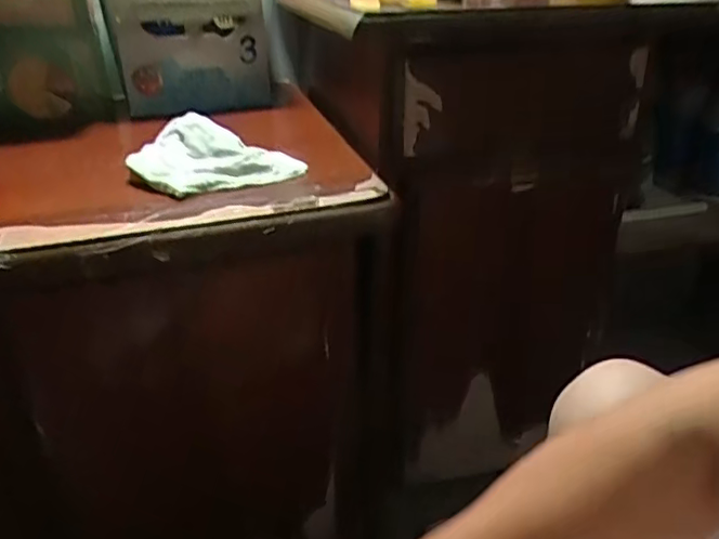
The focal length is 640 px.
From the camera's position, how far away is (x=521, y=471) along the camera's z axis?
359mm

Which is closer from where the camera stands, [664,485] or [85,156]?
[664,485]

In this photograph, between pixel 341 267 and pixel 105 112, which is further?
pixel 105 112

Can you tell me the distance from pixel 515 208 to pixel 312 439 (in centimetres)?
34.1

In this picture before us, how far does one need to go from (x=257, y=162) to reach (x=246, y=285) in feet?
0.384

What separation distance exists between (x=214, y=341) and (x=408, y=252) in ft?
0.765

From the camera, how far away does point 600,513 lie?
1.095ft

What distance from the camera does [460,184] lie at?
64.0 centimetres

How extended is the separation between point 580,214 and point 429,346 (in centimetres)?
25.4

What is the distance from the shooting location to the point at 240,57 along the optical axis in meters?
0.737

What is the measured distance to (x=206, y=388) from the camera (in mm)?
699

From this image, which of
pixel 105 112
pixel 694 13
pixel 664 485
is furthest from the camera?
pixel 105 112

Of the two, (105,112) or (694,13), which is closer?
(694,13)

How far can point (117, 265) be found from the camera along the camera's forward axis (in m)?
0.480

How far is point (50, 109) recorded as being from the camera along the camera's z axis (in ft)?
2.345

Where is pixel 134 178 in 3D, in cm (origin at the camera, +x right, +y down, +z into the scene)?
(-19.4, -7.9, 55.5)

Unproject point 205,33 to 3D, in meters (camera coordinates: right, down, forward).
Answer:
(-0.171, -0.262, 0.711)

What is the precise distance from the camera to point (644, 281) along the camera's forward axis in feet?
2.730

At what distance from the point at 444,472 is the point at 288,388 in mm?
235

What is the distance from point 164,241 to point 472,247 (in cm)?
36.5

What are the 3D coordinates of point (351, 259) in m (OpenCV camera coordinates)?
(-0.007, -0.009, 0.553)

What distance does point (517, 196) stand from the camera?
25.90 inches

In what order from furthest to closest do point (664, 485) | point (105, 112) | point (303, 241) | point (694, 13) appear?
1. point (105, 112)
2. point (694, 13)
3. point (303, 241)
4. point (664, 485)
